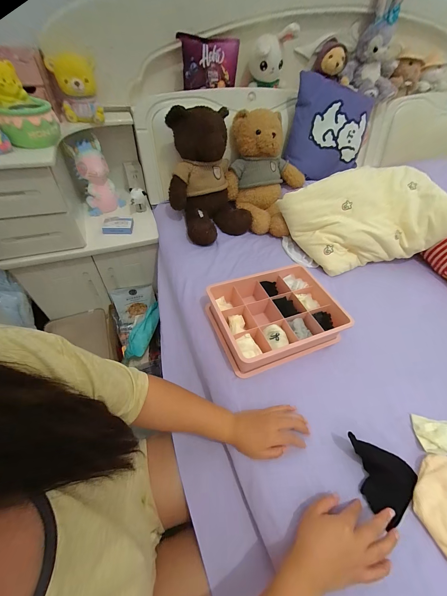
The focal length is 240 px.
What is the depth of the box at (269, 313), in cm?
59.9
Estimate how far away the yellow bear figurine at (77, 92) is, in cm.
71.8
